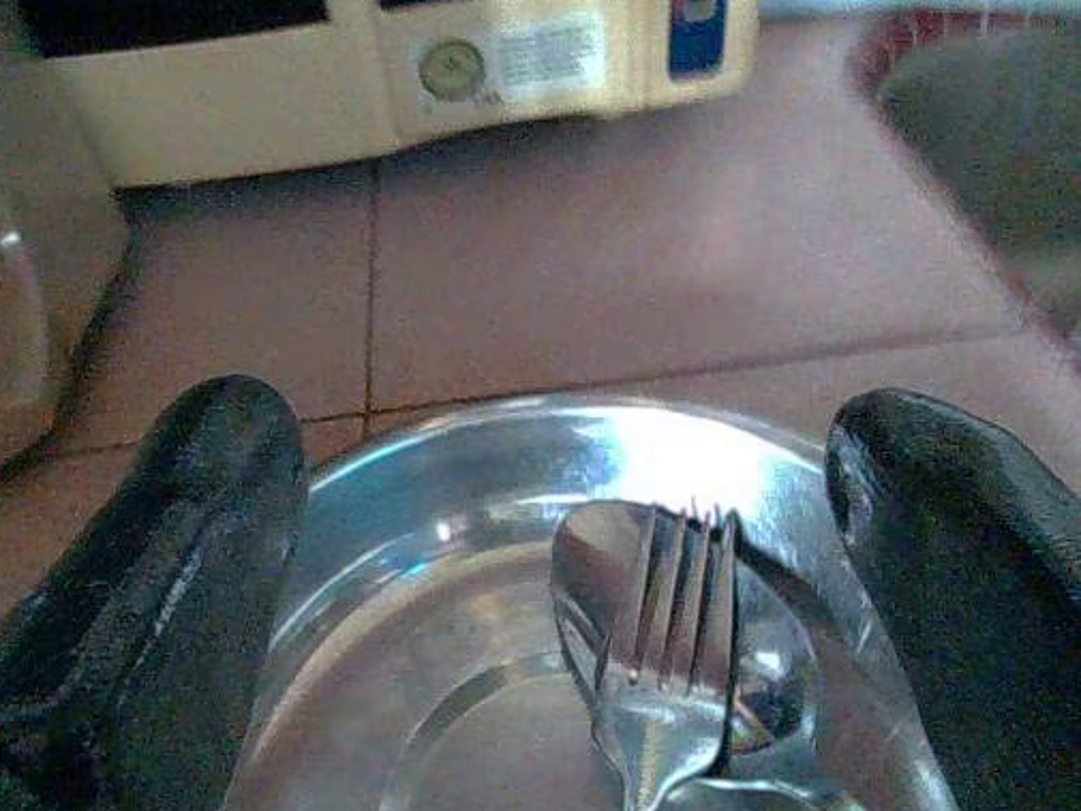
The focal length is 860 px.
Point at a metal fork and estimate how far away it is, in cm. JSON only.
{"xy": [662, 685], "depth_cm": 15.8}
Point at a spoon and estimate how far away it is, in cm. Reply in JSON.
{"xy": [778, 692], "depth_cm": 15.8}
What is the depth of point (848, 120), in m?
0.31
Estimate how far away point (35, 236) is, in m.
0.21
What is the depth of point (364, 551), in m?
0.18
